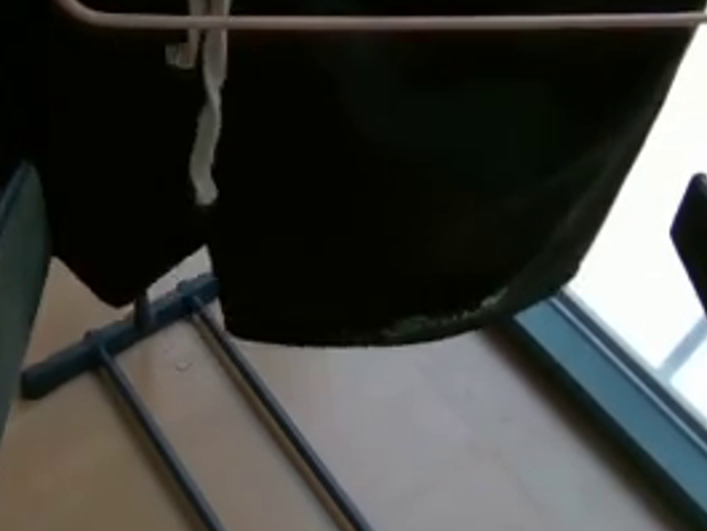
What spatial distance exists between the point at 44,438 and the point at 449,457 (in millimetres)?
596

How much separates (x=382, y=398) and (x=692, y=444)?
0.480 metres

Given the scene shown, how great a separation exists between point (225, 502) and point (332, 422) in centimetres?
20.2

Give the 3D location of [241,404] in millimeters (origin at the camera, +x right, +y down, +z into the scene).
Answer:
(-171, 209, 1297)

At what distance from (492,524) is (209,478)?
413 millimetres

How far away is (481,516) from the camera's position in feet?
4.158

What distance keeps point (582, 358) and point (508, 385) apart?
5.34 inches

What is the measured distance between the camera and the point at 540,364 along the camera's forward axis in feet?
4.629

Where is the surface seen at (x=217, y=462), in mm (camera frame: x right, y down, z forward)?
(-199, 287, 1245)

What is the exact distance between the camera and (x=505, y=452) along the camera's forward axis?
132.5 centimetres

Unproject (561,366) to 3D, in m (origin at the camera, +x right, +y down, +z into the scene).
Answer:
(0.326, 0.160, 1.389)

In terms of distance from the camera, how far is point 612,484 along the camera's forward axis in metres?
1.323

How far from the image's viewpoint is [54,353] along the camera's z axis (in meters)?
1.298

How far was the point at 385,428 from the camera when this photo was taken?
1.319m

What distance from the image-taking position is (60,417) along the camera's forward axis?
48.80 inches

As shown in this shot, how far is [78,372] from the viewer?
1.286m

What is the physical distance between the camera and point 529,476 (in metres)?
1.310
